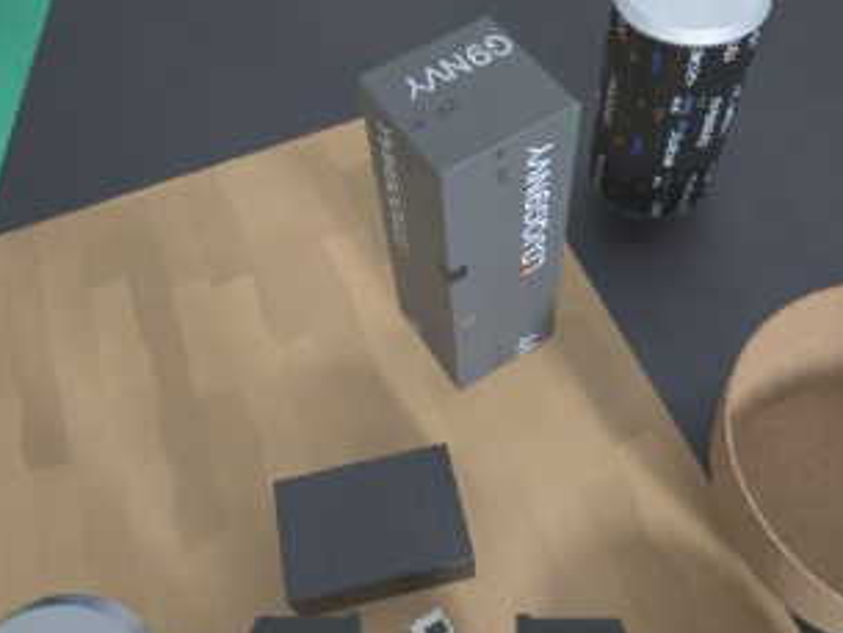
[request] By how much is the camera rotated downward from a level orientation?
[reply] ~58 deg
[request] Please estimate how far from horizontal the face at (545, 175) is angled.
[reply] ~90 deg
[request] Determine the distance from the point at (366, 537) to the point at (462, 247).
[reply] ~122 mm
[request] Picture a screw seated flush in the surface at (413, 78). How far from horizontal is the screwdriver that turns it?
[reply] ~90 deg
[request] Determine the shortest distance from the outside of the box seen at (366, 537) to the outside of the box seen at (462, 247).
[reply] ~37 mm
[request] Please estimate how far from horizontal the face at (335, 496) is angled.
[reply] ~0 deg
